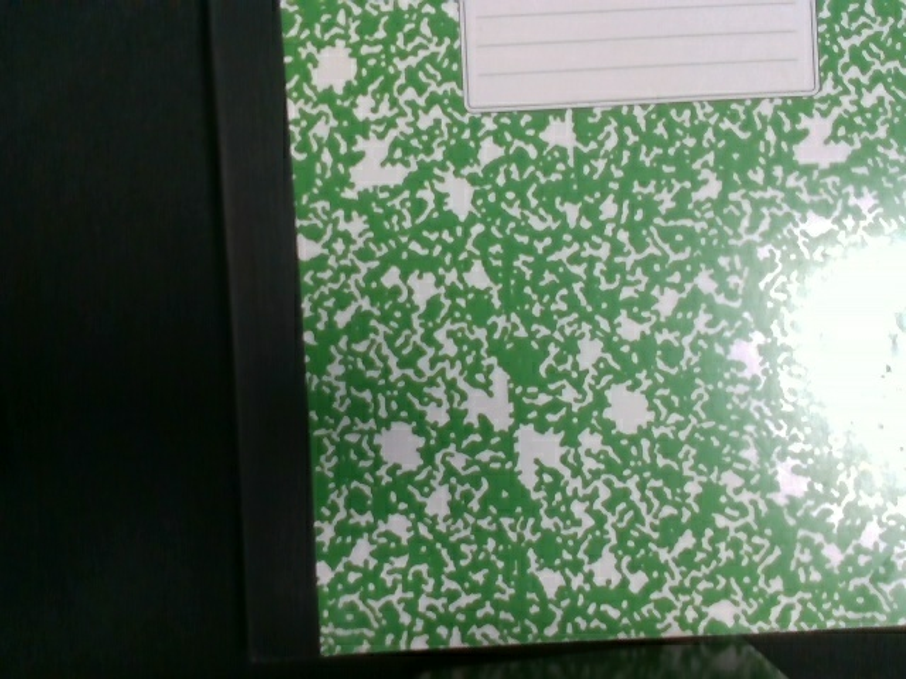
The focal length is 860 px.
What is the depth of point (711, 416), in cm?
22.0
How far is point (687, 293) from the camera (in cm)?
21.9
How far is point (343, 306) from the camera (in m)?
0.219
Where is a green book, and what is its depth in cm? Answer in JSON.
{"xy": [605, 331], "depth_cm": 22.0}
